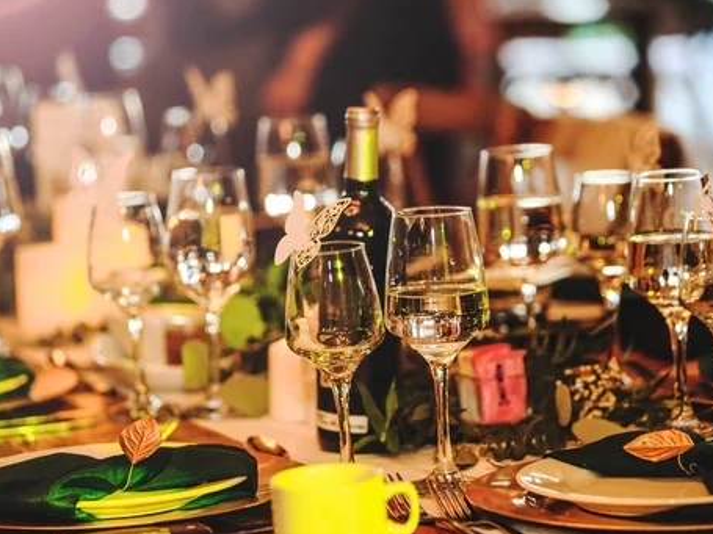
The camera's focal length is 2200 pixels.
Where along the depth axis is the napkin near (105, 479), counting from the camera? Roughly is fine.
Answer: The estimated depth of the napkin near (105, 479) from the camera is 175 cm.
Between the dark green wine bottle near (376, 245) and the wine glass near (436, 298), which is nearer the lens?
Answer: From the camera's viewpoint, the closer of the wine glass near (436, 298) and the dark green wine bottle near (376, 245) is the wine glass.
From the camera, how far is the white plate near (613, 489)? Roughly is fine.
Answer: The distance from the camera to the white plate near (613, 489) is 170 cm.
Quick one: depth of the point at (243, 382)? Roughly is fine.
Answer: The distance from the camera to the point at (243, 382) comes out to 220 cm.
